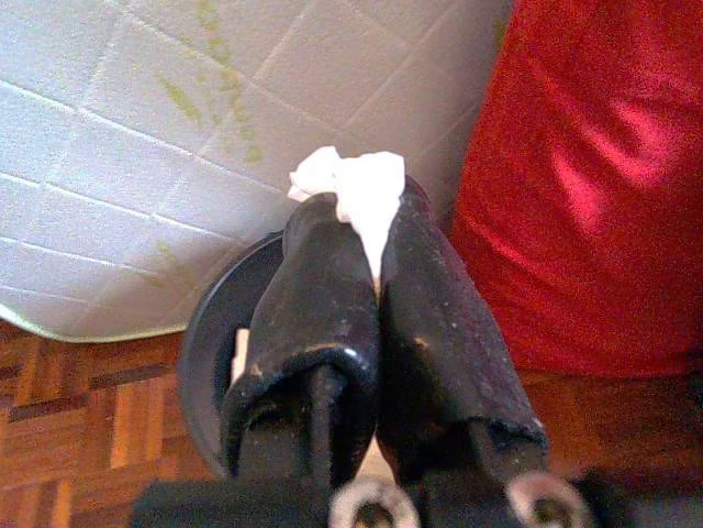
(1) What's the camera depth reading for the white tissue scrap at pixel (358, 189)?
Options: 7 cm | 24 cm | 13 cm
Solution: 7 cm
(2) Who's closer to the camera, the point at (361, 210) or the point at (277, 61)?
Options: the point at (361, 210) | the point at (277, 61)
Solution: the point at (361, 210)
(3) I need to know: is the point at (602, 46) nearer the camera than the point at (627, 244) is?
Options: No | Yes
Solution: Yes
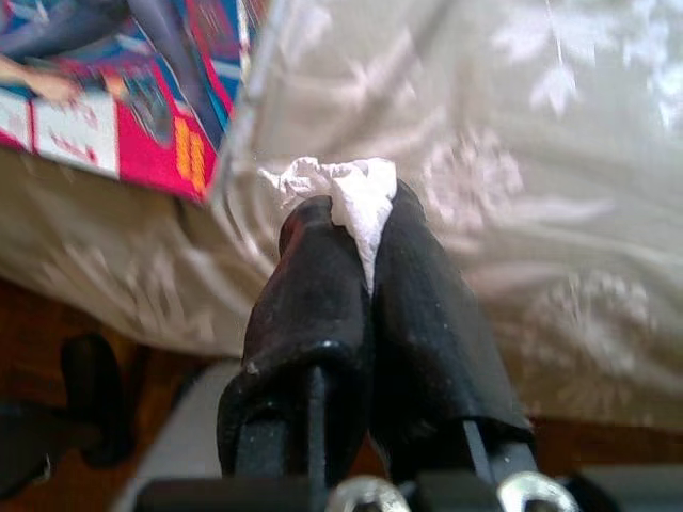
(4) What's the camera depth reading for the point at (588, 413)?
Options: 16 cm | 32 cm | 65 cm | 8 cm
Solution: 32 cm
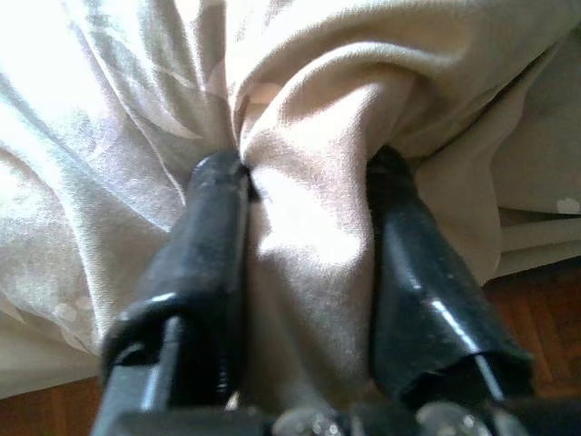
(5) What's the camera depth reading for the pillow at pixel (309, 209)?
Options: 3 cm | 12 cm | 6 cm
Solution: 6 cm
